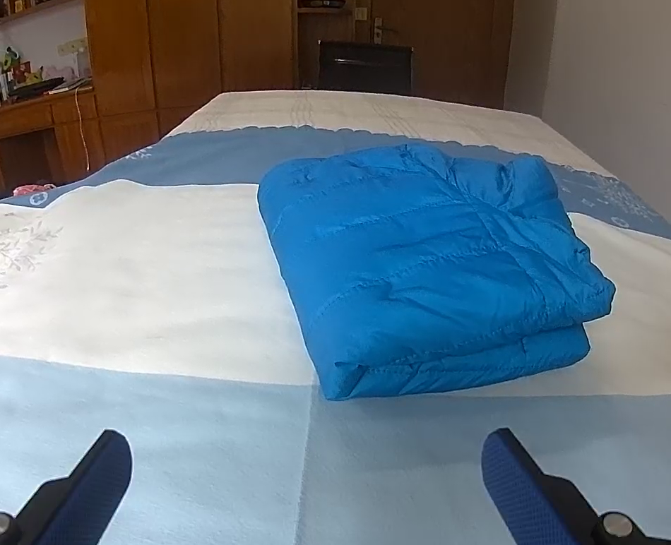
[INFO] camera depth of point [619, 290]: 17 inches
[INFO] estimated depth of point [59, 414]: 10 inches
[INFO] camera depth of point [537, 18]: 80 inches
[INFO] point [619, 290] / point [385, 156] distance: 12 inches
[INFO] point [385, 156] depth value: 17 inches
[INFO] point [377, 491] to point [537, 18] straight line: 107 inches
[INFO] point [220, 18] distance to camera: 73 inches
